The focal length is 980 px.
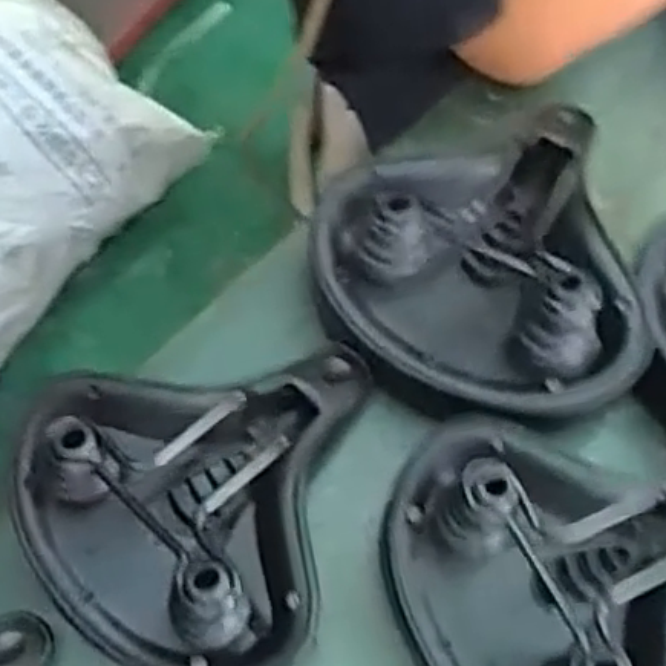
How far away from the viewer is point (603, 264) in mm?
680

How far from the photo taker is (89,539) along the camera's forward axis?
62.0cm

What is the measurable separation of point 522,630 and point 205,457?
237 mm

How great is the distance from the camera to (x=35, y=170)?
142.7 centimetres

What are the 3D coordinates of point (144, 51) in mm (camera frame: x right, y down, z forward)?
(-335, -487, 1781)

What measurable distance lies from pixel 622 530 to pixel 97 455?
346 mm

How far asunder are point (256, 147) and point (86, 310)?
0.384 metres

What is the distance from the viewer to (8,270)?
4.607 feet

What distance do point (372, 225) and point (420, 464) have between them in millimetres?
167

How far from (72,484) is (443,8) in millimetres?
460

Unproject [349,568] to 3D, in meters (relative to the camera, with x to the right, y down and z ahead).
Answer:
(0.012, 0.170, 0.683)

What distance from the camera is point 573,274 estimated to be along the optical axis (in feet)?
2.074

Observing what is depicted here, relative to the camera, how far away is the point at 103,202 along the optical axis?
1.490 meters

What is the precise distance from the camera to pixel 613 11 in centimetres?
74.7

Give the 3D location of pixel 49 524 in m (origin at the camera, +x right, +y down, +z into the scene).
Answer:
(-0.185, 0.126, 0.619)

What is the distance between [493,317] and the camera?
70.1 cm

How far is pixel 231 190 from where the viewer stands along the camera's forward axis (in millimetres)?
1605

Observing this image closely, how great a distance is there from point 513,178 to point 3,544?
45.0 cm
